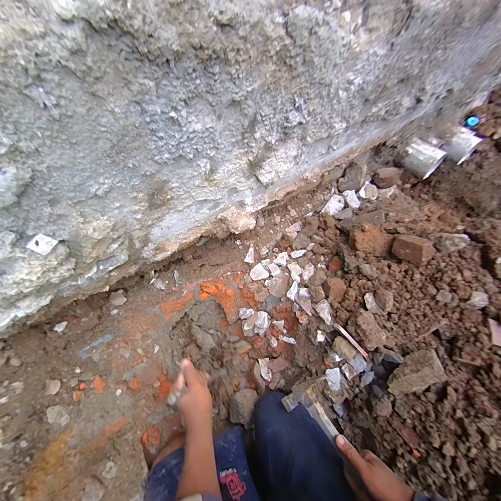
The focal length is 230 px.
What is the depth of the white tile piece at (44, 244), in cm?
28.5
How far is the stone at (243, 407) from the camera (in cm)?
60.3
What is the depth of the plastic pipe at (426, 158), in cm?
94.6
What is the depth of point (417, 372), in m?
0.446
